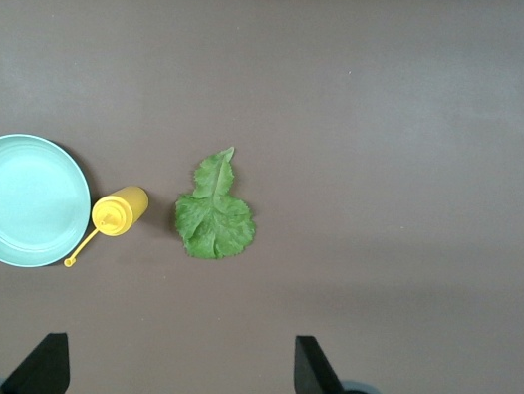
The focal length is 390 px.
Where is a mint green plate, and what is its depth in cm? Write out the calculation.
Location: (23, 190)
Edge pixels: (23, 135), (23, 266)
Span in the image = 266 - 135 = 131 px
Physical span ≈ 19.7 cm
Depth = focal length * physical span / span in the image = 390 * 19.7 / 131 = 58.6 cm
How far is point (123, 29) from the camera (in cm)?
54.9
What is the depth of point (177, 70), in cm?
55.6
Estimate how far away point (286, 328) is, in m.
0.612
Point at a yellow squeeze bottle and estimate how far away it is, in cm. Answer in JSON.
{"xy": [119, 209], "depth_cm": 43.5}
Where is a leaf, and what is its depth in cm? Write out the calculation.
Location: (215, 226)
Edge pixels: (199, 167), (224, 257)
Span in the image = sqrt((224 - 199)^2 + (257 - 167)^2) = 93 px
Physical span ≈ 14.2 cm
Depth = focal length * physical span / span in the image = 390 * 14.2 / 93 = 59.5 cm
